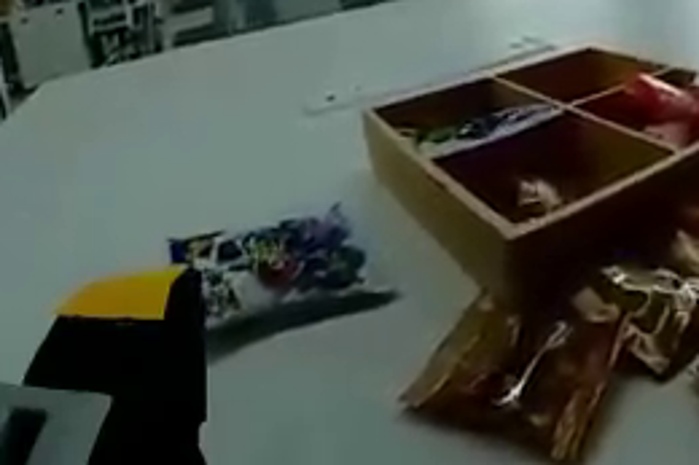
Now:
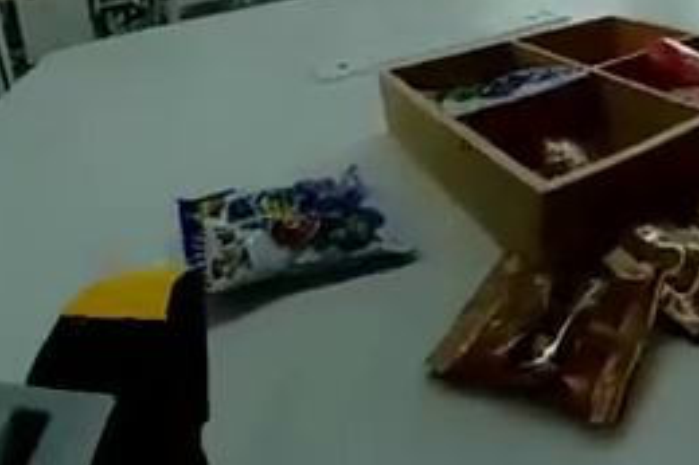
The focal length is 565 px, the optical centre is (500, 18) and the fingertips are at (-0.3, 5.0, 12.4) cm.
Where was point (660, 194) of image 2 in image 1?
[629, 235]
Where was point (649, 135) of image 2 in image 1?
[619, 177]
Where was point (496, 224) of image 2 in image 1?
[472, 263]
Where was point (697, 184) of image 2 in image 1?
[667, 224]
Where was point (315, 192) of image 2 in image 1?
[300, 231]
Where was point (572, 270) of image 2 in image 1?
[540, 312]
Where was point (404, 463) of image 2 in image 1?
out of view
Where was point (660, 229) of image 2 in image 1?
[627, 271]
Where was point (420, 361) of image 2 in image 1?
[396, 397]
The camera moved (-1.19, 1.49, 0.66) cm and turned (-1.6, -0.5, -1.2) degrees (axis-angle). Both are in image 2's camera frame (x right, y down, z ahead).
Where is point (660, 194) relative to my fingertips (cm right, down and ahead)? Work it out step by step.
In image 1: (629, 235)
Lens distortion: large, but it mostly cancels out here
With the camera's turn undone = (629, 235) rotated by (1.6, 0.5, 1.2) degrees = (628, 220)
Parallax in x = 628 - 660 = -32 px
Pixels from centre = 628 - 500 = 128 px
Depth = (focal length · move right - pixels from centre · move ahead) / parallax = (565 · (-1.19) - 128 · 0.66) / (-32) = (-672.35 - 84.48) / (-32) = -756.83 / (-32) = 23.7 cm
Right of the camera ≈ 7.1 cm
Down from the camera ≈ 7.9 cm
Offset = (right, down, depth) - fingertips = (7.1, 7.9, 23.7) - (-0.3, 5.0, 12.4) = (7.4, 2.9, 11.3) cm
Between the fingers? no
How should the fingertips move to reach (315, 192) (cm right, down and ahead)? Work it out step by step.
In image 1: (300, 231)
Lens distortion: too large to triangulate
Depth by eye ≈ 27.7 cm
Right of the camera ≈ -9.8 cm
Down from the camera ≈ 9.2 cm
Offset = (right, down, depth) - fingertips = (-9.8, 9.2, 27.7) - (-0.3, 5.0, 12.4) = (-9.5, 4.2, 15.3) cm
Between the fingers? no
